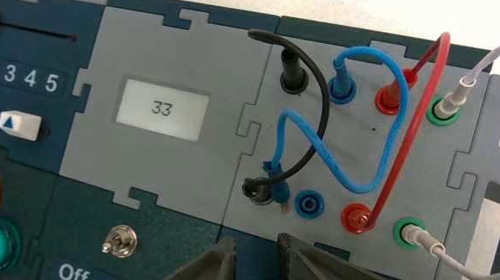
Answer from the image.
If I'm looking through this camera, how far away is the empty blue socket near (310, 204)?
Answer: Approx. 176 mm.
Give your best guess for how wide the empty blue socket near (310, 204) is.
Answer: Approx. 13 mm.
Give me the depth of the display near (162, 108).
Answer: Approx. 199 mm.
